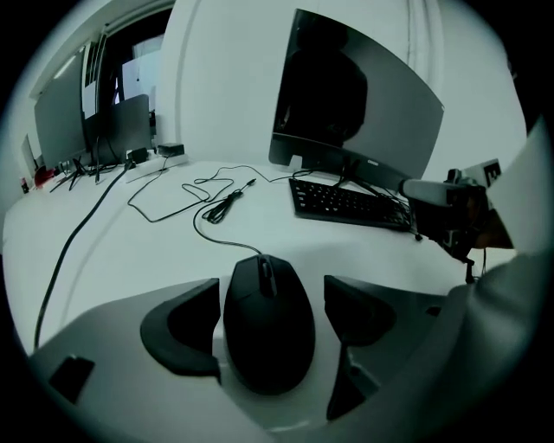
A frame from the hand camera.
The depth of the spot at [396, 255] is 6.9 in.
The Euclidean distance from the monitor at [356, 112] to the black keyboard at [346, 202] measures 9.7 in.
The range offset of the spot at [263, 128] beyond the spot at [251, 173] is 2.8 in.
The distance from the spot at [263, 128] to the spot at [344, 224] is 17.2 in.
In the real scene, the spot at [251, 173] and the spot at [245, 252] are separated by 10.6 in, point to point.
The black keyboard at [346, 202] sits 9.7 in from the camera.
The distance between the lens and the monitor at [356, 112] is 9.8 in.
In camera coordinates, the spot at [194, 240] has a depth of 5.7 in.
